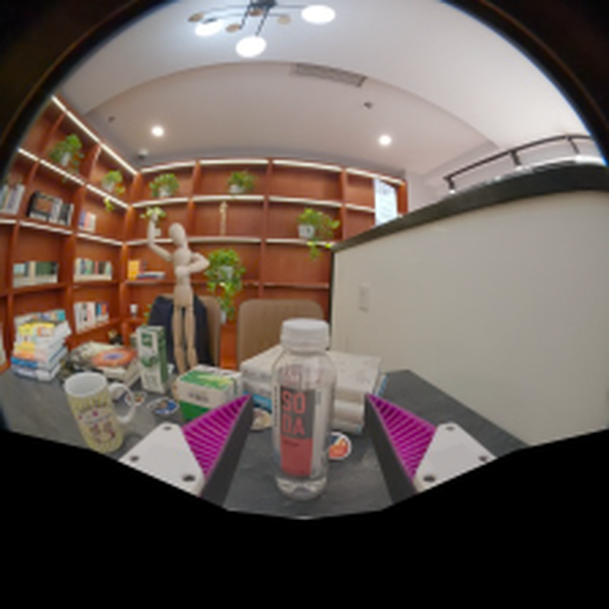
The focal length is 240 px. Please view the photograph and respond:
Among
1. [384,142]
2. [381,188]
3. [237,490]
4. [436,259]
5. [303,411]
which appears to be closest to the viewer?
[303,411]

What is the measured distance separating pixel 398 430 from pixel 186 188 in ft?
9.113

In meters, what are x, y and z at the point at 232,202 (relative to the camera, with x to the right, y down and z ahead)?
(-0.759, -1.038, 2.215)

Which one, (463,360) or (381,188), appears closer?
(463,360)

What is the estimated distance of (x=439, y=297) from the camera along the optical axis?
0.494m

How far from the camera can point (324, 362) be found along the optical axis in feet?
0.568

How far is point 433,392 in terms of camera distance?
1.414ft

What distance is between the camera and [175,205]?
83.89 inches

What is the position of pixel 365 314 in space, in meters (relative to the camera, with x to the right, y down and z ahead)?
(0.232, 0.042, 0.906)

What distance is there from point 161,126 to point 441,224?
2.390 metres

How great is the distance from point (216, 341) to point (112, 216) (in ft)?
7.289

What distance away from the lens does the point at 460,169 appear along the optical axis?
1734mm

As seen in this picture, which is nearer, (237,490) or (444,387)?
(237,490)

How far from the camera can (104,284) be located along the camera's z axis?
1.842m

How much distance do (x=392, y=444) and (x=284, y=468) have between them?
138 millimetres

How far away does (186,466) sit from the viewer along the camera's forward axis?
0.062 meters

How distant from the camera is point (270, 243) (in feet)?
7.578
